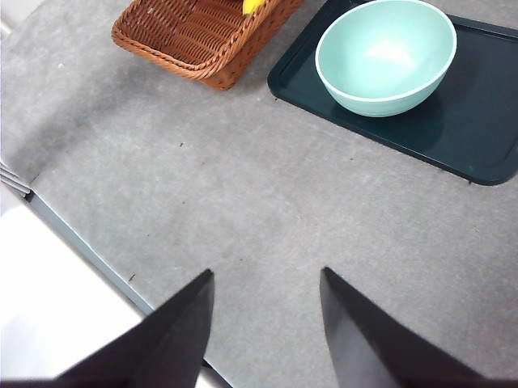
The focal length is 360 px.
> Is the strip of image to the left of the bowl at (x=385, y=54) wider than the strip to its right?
yes
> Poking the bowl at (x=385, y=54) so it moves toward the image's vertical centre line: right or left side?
right
